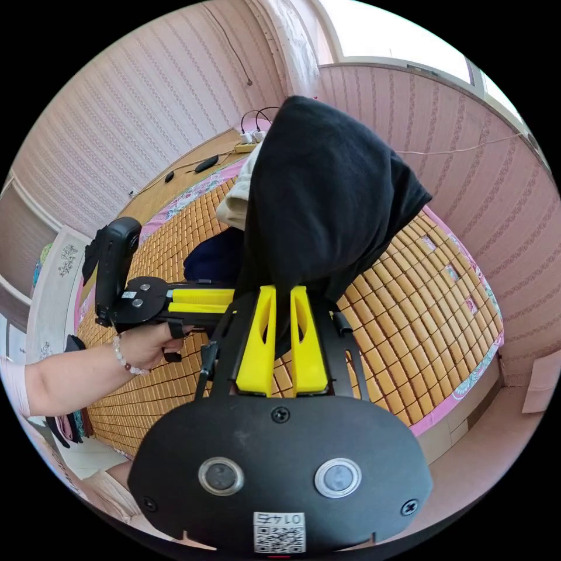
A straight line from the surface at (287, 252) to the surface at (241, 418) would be 0.088 m long.
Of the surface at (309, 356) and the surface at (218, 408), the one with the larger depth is the surface at (309, 356).
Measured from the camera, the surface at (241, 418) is 0.041 m away.
